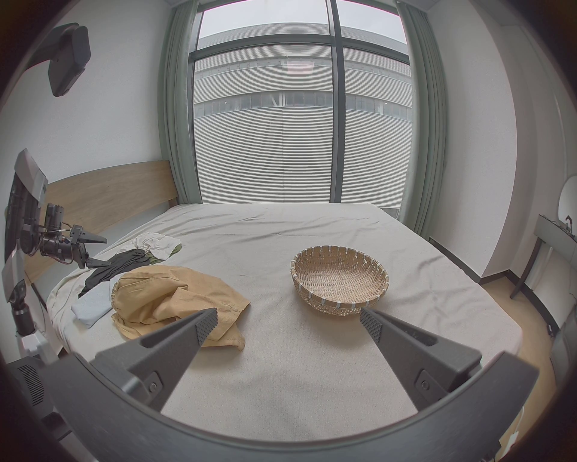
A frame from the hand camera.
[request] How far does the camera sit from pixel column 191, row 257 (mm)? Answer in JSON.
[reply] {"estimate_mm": 600}
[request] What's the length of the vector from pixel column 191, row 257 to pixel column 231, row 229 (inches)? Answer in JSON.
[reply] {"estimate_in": 12.0}
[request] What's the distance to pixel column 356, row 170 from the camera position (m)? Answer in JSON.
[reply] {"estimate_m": 1.300}
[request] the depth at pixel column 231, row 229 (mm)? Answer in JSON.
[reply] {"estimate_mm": 861}
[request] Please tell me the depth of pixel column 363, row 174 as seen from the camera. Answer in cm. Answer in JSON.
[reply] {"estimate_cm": 130.8}
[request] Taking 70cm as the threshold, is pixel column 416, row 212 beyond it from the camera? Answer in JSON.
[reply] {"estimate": true}
